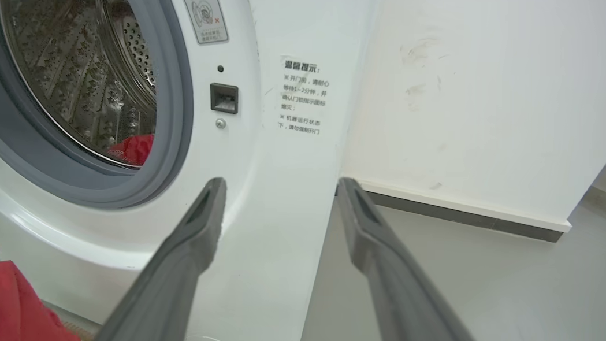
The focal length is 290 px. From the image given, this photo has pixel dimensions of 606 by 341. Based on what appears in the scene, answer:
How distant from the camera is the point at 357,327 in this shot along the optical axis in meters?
0.583

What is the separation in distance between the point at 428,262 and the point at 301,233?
0.628 metres

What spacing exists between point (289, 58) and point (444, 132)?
0.728m

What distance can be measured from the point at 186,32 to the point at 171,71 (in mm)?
33

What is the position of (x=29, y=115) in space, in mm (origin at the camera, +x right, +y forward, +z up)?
(-389, 359, 79)

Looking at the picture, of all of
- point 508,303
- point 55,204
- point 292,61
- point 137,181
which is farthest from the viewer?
point 508,303

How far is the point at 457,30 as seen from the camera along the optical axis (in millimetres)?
678

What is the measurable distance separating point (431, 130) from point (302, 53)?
71.6cm

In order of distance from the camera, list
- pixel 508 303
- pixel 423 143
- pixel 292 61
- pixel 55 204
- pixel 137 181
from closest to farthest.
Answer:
pixel 292 61 → pixel 137 181 → pixel 55 204 → pixel 508 303 → pixel 423 143

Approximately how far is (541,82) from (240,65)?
781 millimetres

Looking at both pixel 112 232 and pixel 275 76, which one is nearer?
pixel 275 76

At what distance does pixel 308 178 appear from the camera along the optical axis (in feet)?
0.722

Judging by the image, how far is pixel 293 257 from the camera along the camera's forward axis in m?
0.268

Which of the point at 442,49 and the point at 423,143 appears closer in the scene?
the point at 442,49

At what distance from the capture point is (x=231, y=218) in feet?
0.848

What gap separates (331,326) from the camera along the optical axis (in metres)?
0.574

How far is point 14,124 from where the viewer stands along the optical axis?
0.330 metres

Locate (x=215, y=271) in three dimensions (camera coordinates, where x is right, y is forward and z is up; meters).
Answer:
(-0.097, 0.304, -0.111)

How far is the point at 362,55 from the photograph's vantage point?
0.561ft

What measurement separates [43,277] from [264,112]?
1.692 ft

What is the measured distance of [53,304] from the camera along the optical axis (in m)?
0.479

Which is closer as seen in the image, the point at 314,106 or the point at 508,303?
the point at 314,106

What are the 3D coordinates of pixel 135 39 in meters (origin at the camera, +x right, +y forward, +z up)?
(-0.391, 0.622, 0.309)
